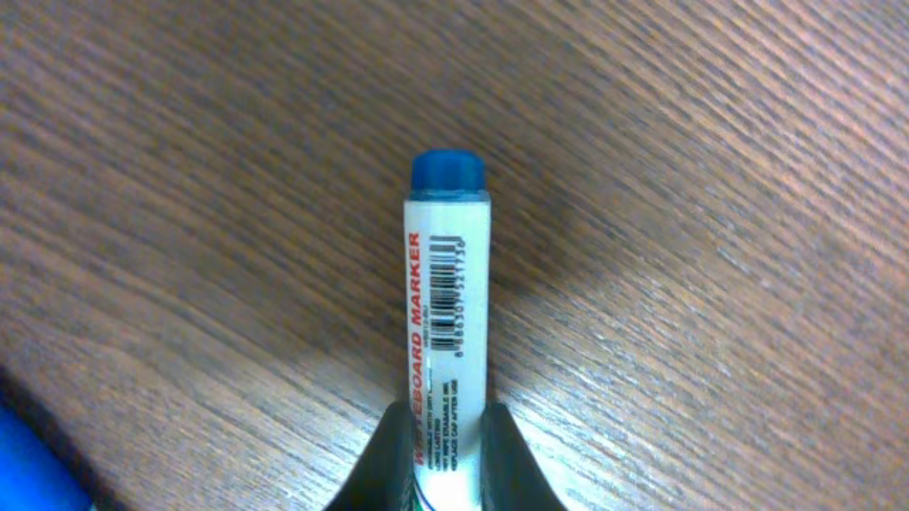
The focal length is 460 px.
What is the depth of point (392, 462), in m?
0.068
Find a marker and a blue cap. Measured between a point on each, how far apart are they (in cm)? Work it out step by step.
Marker: at (446, 205), depth ≈ 7.2 cm
Blue cap: at (449, 171), depth ≈ 7.4 cm
Gap in the image plane ≈ 0.6 cm
Depth gap = 7.4 - 7.2 = 0.2 cm
Distance = sqrt(gap in the image plane^2 + depth gap^2) = sqrt(0.6^2 + 0.2^2) = 0.6 cm
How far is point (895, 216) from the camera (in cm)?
9.8
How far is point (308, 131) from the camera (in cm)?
9.2
